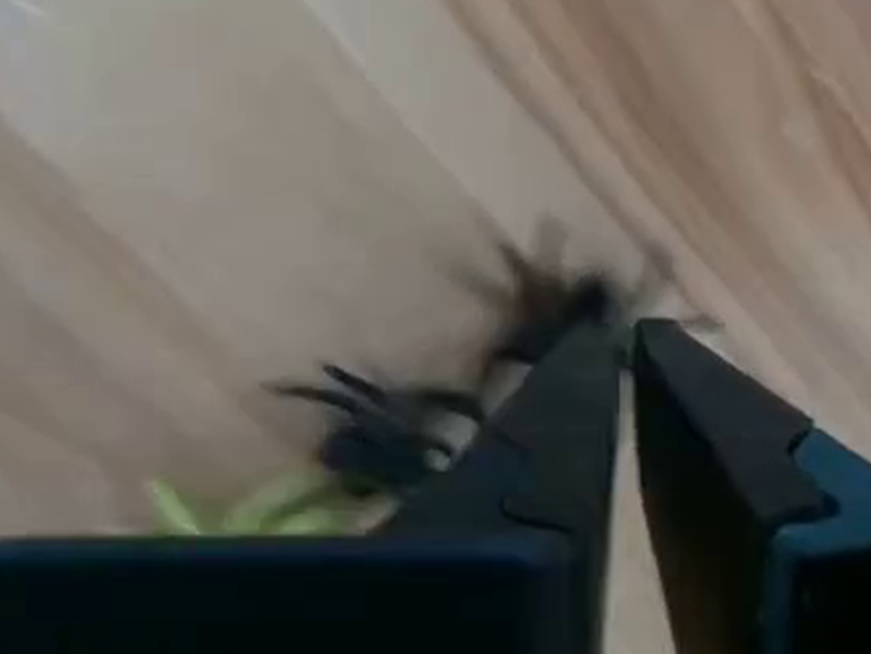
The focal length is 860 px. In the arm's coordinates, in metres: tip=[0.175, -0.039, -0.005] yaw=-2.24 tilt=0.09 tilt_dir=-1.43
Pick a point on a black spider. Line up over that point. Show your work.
Black spider: pixel (541, 292)
Spot straight below the gripper: (625, 324)
Offset right in the picture ≈ -0.011 m
Offset up in the picture ≈ 0.006 m
Picture right, in the arm's axes = (cos(yaw), sin(yaw)) = (cos(-2.24), sin(-2.24)) = (-0.620, -0.784)
Picture up, in the arm's axes = (-sin(yaw), cos(yaw)) = (0.784, -0.620)
Move = offset right × picture right + offset up × picture up = -0.011 × (-0.620, -0.784) + 0.006 × (0.784, -0.620) = (0.012, 0.005) m
Goal = tip + move = (0.175, -0.039) + (0.012, 0.005) = (0.187, -0.034) m
Length of the move = √(0.012² + 0.005²) = 0.013 m
Lined up before the move (within 0.02 m)? 0.013 < 0.02, so yes
